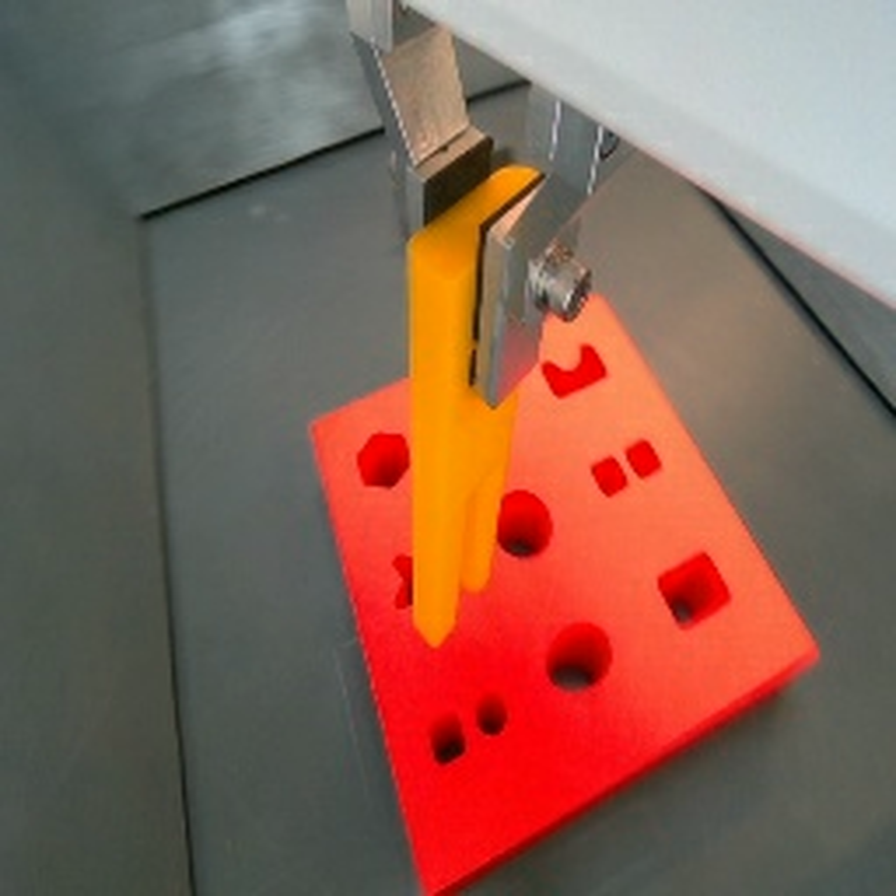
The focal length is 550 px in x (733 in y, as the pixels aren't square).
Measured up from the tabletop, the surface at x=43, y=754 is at 63 mm.
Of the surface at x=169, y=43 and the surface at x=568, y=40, the surface at x=169, y=43 is lower.
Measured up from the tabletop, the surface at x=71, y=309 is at 54 mm.
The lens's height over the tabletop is 343 mm.
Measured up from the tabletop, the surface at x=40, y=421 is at 68 mm.
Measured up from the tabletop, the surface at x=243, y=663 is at 0 mm.
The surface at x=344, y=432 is 50 mm above the tabletop.
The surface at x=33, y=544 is 69 mm above the tabletop.
